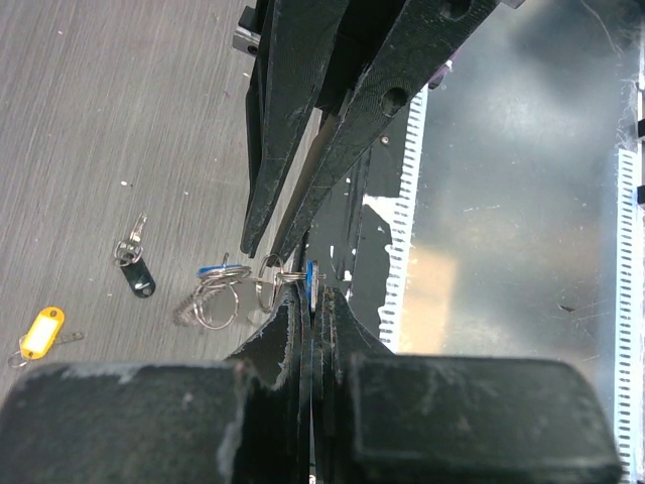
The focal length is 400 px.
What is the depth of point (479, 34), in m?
0.561
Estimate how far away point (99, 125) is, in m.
0.406
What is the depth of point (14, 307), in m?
0.363
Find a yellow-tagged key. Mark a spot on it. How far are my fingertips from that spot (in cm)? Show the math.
Where the fingertips would meet: pixel (314, 292), depth ~ 14.9 cm
Yellow-tagged key: pixel (36, 343), depth ~ 35.8 cm
Ahead = object depth - fingertip depth = 35.8 - 14.9 = 20.9 cm
Right of the fingertips ~ -25.9 cm
Down from the fingertips ~ 7.3 cm
Total distance = sqrt(ahead**2 + right**2 + down**2) = sqrt(20.9**2 + (-25.9)**2 + 7.3**2) = 34.1 cm
